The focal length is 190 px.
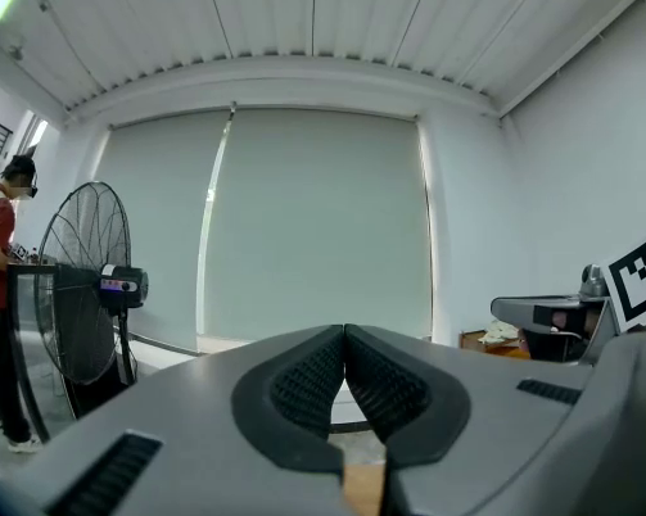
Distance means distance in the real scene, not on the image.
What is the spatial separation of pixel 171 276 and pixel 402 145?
2495 mm

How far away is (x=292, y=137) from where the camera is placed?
1.601 metres

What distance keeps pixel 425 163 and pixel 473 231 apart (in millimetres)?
815

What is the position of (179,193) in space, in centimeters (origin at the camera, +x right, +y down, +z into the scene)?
(-135.3, -55.8, 155.4)

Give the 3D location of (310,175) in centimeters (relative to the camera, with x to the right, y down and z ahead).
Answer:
(-12.1, -71.4, 158.9)

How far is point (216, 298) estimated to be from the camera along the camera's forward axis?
1.526 m

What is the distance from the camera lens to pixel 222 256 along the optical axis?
5.059ft

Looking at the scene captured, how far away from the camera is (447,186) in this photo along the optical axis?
1.432 m

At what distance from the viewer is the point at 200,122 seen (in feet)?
5.205

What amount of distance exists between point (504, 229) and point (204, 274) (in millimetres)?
2787

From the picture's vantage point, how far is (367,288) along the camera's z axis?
5.117 ft

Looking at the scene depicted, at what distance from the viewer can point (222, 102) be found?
153.7 cm

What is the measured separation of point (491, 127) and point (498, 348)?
8.021ft

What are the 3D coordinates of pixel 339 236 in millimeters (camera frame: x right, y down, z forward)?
(135, -172, 1571)

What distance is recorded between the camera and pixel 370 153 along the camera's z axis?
5.307 ft

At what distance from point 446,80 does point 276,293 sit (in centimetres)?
285.6

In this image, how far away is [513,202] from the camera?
146.2cm

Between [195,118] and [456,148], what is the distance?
2748 mm
